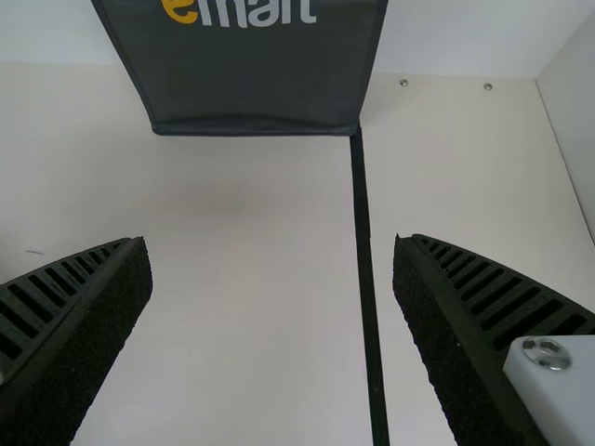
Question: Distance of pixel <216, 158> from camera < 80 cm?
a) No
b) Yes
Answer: b)

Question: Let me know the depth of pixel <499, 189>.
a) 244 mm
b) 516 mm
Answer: b)

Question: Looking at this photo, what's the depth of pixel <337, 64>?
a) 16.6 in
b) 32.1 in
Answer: a)

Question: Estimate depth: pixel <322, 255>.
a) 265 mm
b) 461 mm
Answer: b)

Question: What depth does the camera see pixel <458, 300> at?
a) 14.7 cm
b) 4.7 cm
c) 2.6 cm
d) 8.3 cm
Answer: d)

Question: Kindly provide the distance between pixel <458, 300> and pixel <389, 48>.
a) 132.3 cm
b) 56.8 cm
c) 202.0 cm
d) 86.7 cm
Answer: b)

